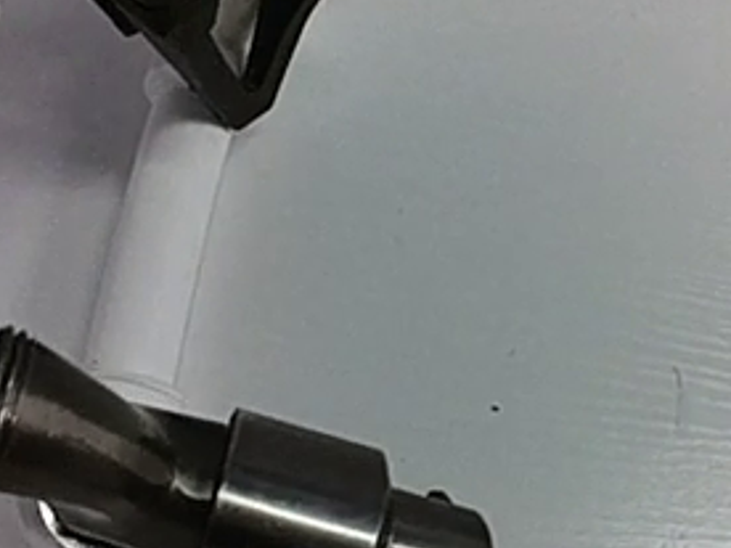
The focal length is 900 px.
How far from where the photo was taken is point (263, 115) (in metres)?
0.275

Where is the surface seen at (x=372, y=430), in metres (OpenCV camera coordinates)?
(0.001, 0.041, 0.235)

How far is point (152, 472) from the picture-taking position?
0.113m

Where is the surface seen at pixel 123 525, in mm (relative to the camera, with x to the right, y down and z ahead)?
(-33, 33, 114)

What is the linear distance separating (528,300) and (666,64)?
9.3 centimetres

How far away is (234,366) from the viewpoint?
24.5cm

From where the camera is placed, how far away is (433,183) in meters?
0.260

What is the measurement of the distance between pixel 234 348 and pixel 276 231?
3.6 centimetres

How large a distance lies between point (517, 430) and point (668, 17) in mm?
147

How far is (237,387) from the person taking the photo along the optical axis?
243mm

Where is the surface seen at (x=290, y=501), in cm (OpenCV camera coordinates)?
(-1.1, 3.0, 11.9)

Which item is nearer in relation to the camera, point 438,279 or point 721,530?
point 721,530

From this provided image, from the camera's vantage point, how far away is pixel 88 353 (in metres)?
0.234

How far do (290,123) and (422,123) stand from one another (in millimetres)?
40

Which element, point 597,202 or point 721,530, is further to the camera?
point 597,202

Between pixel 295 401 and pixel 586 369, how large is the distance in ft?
0.258

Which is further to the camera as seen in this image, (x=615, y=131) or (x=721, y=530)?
(x=615, y=131)

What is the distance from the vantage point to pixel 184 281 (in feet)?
0.782

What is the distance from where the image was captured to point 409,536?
0.403 feet

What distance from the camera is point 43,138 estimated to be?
28.1cm

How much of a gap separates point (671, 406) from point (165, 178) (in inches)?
5.92
